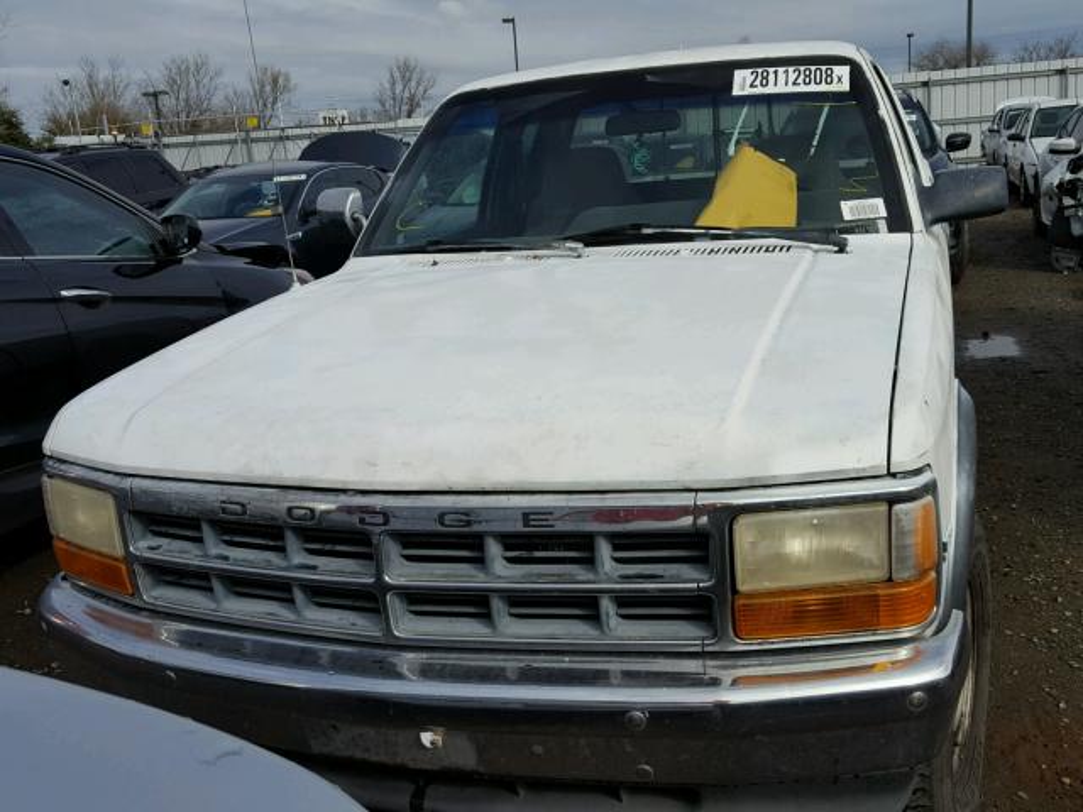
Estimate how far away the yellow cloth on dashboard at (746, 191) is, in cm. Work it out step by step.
Edge pixels: (695, 220), (797, 220)
True size ≈ 31.5 cm
Size in pixels = 797 - 695 = 102 px
Focal length ≈ 1060 px
Depth = focal length · true size / size in pixels = 1060 · 31.5 / 102 = 327.4 cm
